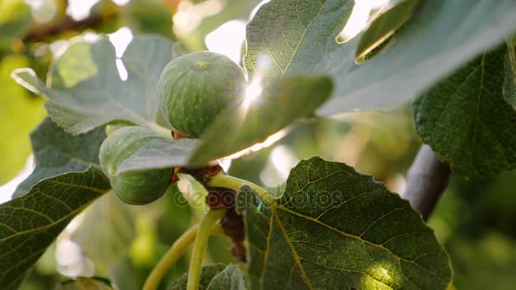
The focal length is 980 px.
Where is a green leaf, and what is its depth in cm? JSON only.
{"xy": [103, 83], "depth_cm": 55.6}
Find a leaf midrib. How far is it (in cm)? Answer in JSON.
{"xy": [357, 237], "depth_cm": 43.1}
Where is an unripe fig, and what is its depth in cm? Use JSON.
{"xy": [198, 90], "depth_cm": 40.2}
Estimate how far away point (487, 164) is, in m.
0.484
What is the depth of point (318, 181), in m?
0.430
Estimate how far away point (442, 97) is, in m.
0.473
